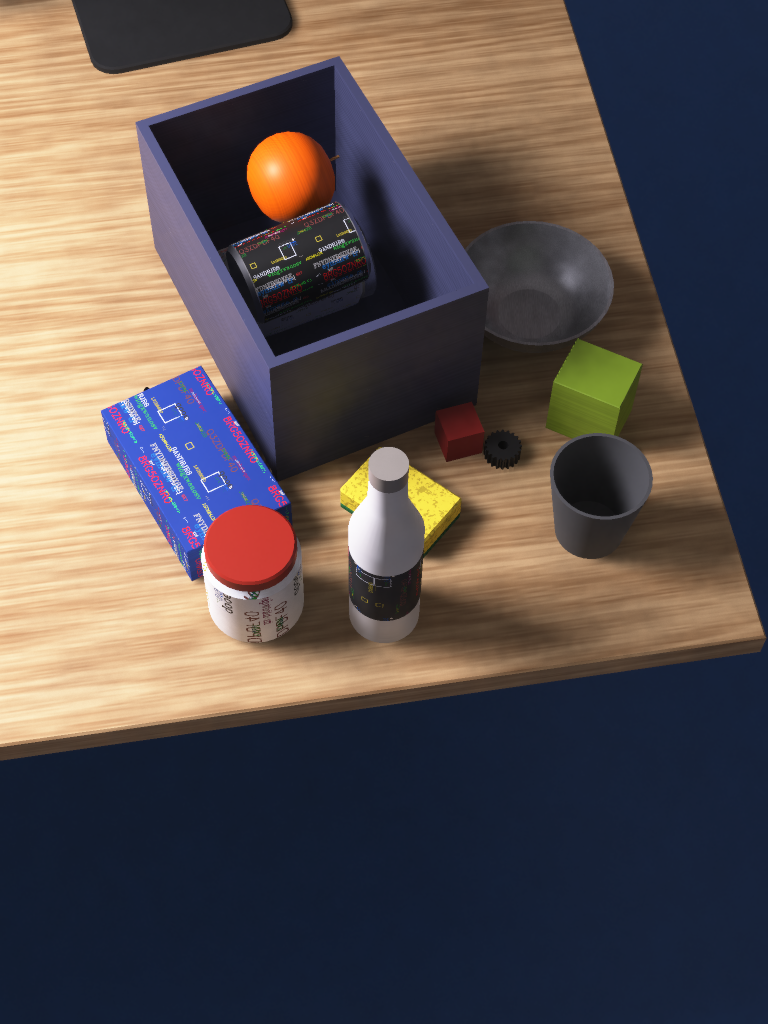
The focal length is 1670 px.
Q: Point (554, 711) is how far from point (559, 462)?
[A] 0.5m
[B] 0.9m
[C] 0.3m
A: B
Q: What distance separates the block at (459, 431) from the camera?
[A] 1.5m
[B] 0.9m
A: A
Q: Judging from the image, how far is the bowl at (541, 285) from the can at (299, 262)?
A: 0.3m.
Q: Let me know the depth of the can at (299, 262).
[A] 3.1m
[B] 1.4m
A: B
Q: Please estimate how far the block at (459, 431) lies from the jar at (253, 573).
A: 0.3m.
Q: Depth of point (432, 337) from the viewer?
[A] 1.4m
[B] 6.9m
[C] 2.4m
[D] 4.1m
A: A
Q: How far away does the jar at (253, 573) sit from the point where this was shot?
[A] 2.9m
[B] 0.3m
[C] 1.3m
[D] 0.6m
A: C
